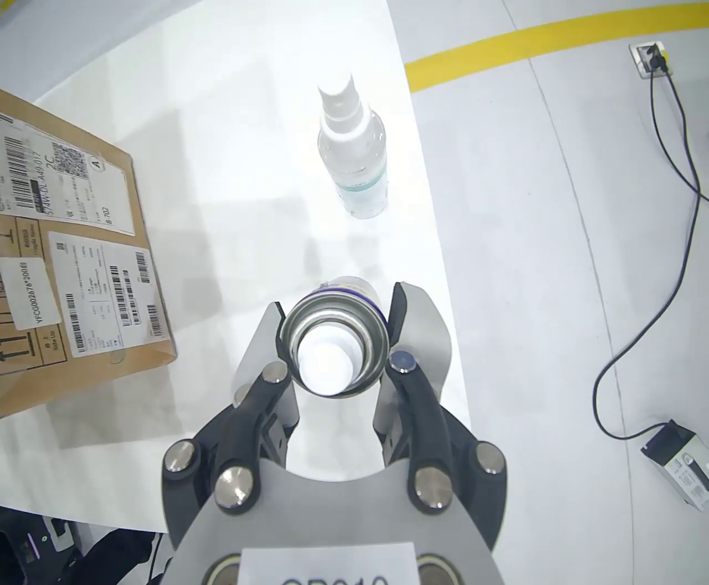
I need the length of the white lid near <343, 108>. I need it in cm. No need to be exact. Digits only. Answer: 3
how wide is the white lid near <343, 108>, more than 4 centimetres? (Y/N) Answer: N
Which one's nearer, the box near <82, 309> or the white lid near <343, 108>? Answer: white lid
